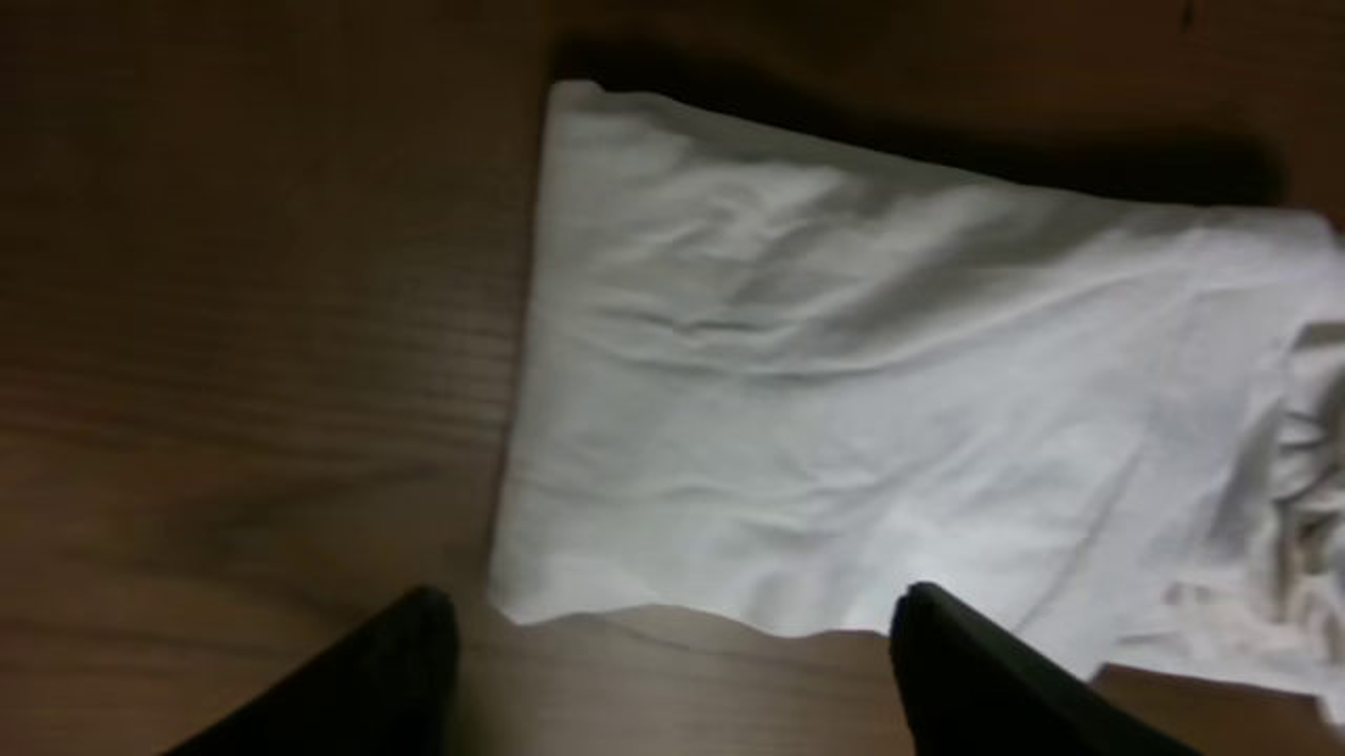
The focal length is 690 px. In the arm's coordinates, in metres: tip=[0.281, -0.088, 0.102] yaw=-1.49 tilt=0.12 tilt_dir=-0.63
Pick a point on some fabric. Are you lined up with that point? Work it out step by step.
Fabric: pixel (898, 370)
Spot straight below the gripper: (648, 392)
Error right in the image ≈ 0.062 m
Error up in the image ≈ 0.008 m
Image right, in the arm's axes = (cos(yaw), sin(yaw)) = (cos(-1.49), sin(-1.49)) = (0.081, -0.997)
Image up, in the arm's axes = (-sin(yaw), cos(yaw)) = (0.997, 0.081)
Move = error right × image right + error up × image up = 0.062 × (0.081, -0.997) + 0.008 × (0.997, 0.081) = (0.013, -0.061) m
New position = tip + move = (0.281, -0.088) + (0.013, -0.061) = (0.294, -0.149) m
Length of the move = √(0.013² + (-0.061)²) = 0.062 m
Lined up (within 0.02 m)? 0.062 ≥ 0.02, so no
